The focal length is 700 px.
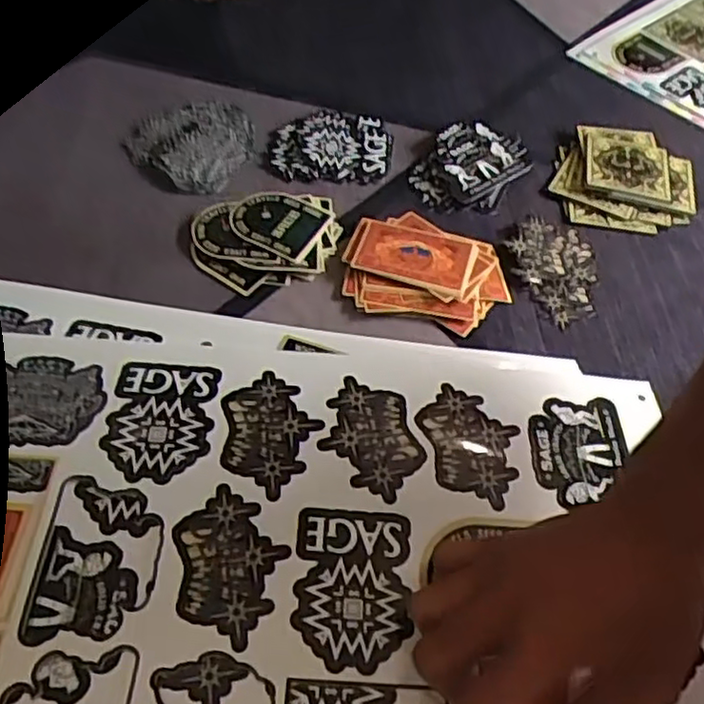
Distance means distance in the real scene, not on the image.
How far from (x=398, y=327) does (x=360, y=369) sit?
0.07 meters

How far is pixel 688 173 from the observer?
1.868 feet

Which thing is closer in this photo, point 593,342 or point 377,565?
point 377,565

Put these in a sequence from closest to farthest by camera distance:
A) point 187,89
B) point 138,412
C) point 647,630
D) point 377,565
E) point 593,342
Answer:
1. point 647,630
2. point 377,565
3. point 138,412
4. point 593,342
5. point 187,89

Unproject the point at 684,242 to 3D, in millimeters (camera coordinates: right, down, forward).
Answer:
(258, -85, 540)

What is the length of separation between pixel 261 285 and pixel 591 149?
1.000ft

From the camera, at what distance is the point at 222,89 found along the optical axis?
619 mm

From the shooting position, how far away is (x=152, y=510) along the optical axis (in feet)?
1.16

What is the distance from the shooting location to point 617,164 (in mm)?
573

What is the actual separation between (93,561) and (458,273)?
0.968 ft

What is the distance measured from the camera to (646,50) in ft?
2.22

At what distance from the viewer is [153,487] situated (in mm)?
359

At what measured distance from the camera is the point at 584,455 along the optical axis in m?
0.39

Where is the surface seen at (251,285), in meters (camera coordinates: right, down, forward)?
(-0.070, -0.046, 0.484)

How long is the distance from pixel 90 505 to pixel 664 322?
1.286 ft

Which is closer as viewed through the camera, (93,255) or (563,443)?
(563,443)

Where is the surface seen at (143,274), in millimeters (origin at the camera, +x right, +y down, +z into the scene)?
(-150, -56, 501)

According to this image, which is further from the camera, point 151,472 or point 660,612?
point 151,472

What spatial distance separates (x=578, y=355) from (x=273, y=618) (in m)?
0.26

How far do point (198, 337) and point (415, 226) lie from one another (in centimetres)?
18.5

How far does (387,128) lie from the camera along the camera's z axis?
58.3cm

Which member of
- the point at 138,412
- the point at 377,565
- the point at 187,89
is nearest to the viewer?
the point at 377,565

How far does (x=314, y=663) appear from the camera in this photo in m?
0.32
